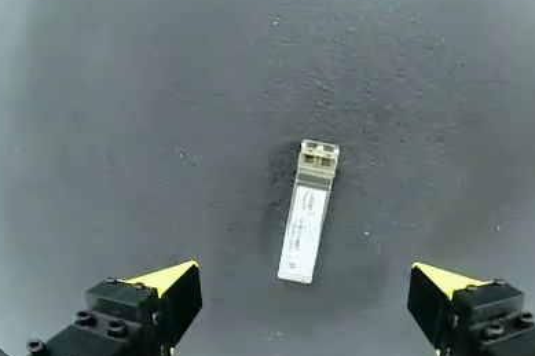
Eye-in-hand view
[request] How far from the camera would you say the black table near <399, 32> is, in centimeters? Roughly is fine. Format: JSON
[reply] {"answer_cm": 11}
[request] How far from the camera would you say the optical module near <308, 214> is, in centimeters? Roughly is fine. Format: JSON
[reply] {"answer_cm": 11}
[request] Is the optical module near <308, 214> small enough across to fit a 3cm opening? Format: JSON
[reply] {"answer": true}
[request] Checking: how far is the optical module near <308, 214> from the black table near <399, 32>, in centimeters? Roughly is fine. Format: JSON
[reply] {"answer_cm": 8}
